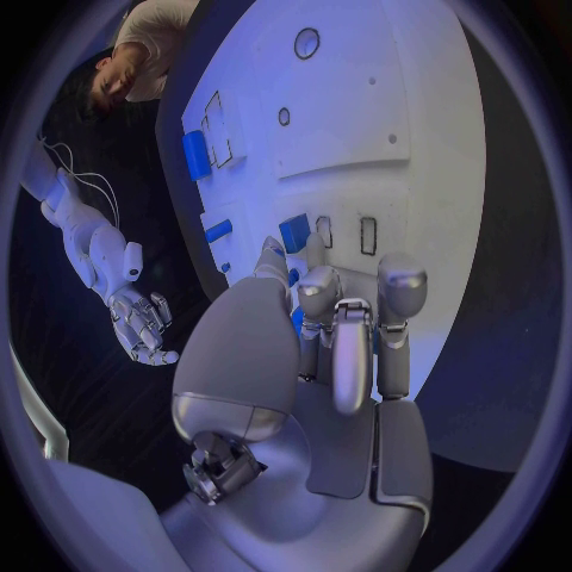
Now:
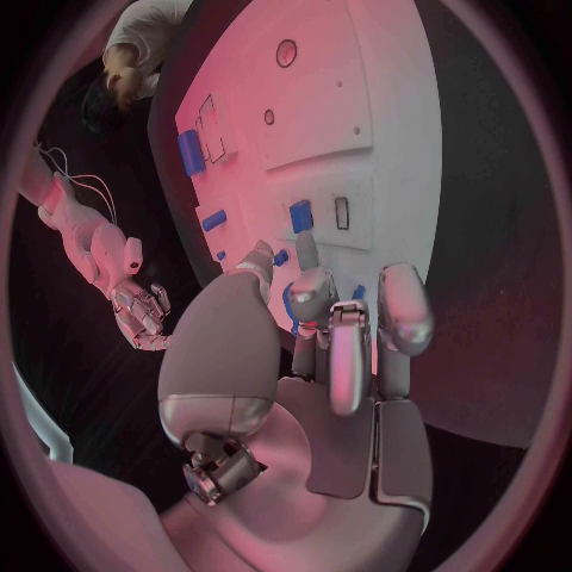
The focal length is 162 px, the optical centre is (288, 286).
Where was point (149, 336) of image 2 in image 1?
[147, 350]
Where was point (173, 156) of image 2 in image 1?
[179, 159]
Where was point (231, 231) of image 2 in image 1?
[237, 243]
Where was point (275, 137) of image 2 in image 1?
[291, 141]
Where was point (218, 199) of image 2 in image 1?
[224, 207]
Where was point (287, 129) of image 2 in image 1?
[306, 131]
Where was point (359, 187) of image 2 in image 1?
[391, 207]
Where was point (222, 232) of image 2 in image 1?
[227, 244]
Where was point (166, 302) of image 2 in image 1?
[166, 313]
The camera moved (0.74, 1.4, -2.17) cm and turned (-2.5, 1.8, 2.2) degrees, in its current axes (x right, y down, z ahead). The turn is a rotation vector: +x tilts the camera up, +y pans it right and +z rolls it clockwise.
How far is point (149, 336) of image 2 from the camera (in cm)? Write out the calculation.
Match in image 1: (147, 350)
Lens distortion: too large to triangulate
Depth ≈ 22.8 cm
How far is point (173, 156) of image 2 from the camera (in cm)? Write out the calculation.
Match in image 1: (179, 159)
Lens distortion: too large to triangulate
Depth ≈ 29.4 cm
